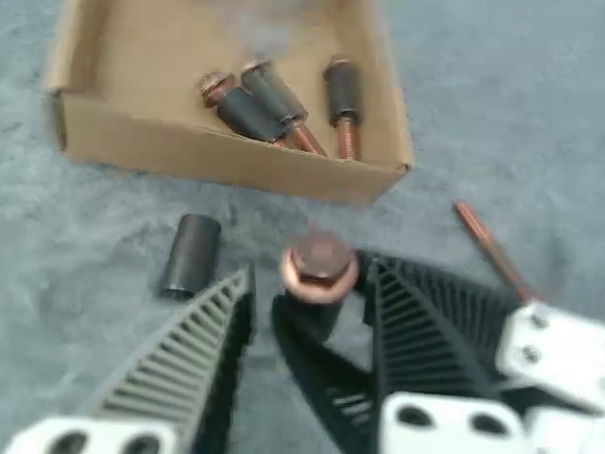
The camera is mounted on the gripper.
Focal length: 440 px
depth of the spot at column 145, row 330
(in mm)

about 145 millimetres

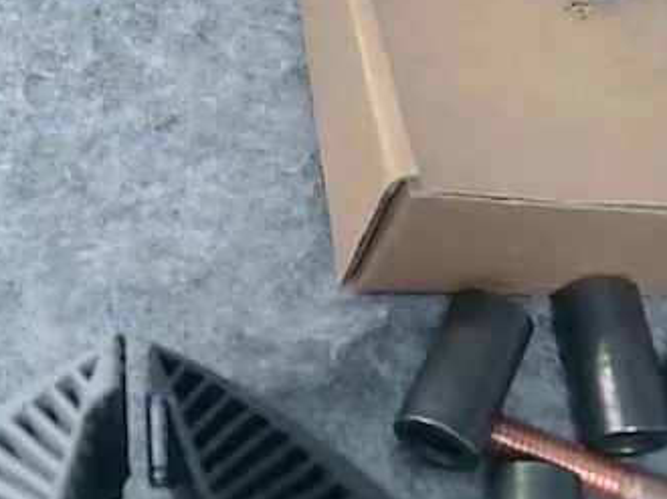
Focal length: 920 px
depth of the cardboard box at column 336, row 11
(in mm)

about 202 millimetres

